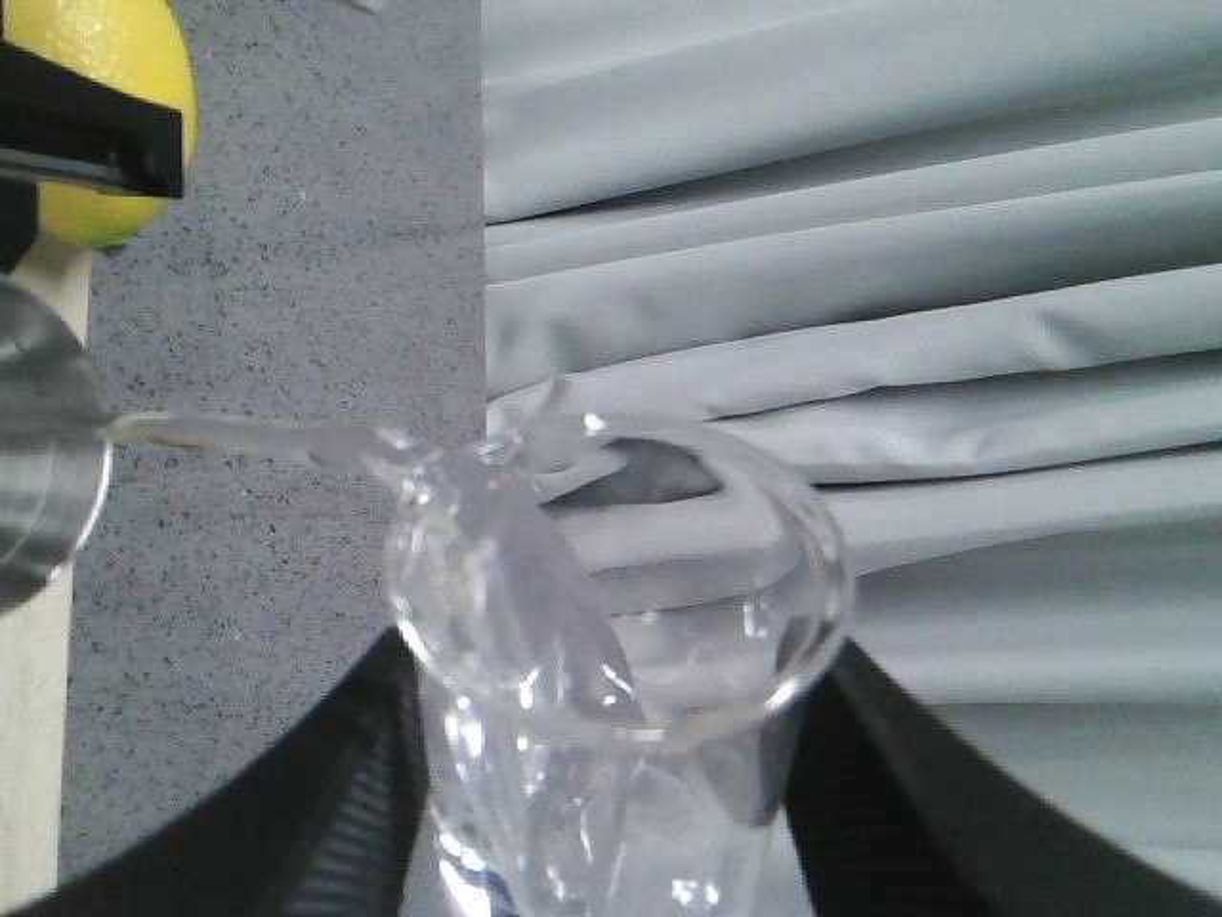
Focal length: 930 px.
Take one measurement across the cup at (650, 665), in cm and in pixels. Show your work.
True size ≈ 4.4 cm
Edge pixels: (422, 665), (827, 665)
Size in the image = 827 - 422 = 405 px
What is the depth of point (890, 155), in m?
0.586
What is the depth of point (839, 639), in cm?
10.8
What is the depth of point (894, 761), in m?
0.083
